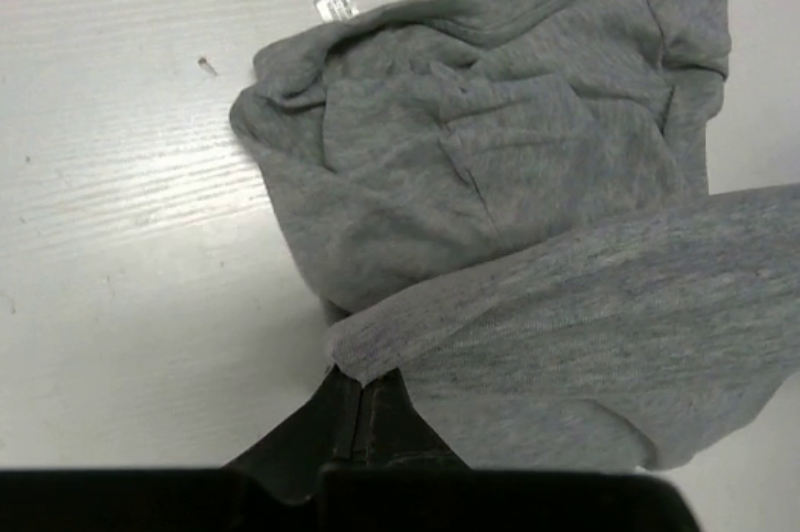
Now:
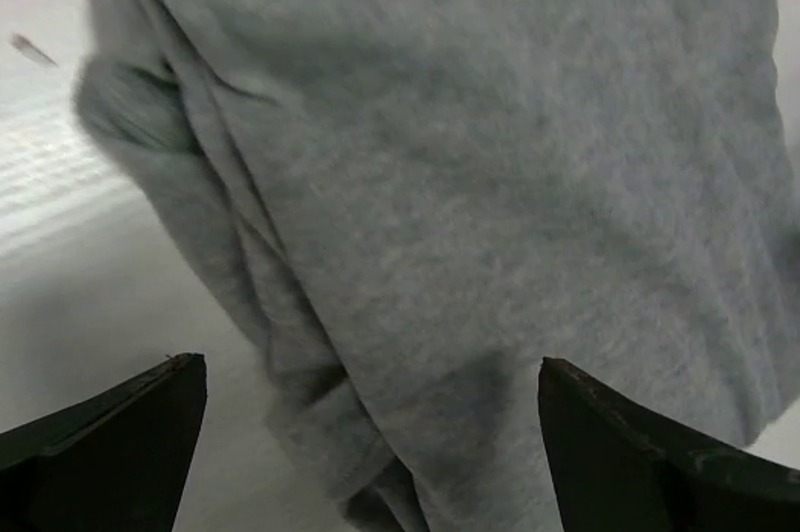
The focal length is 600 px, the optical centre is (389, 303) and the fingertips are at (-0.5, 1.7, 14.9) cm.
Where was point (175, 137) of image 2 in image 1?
[278, 141]
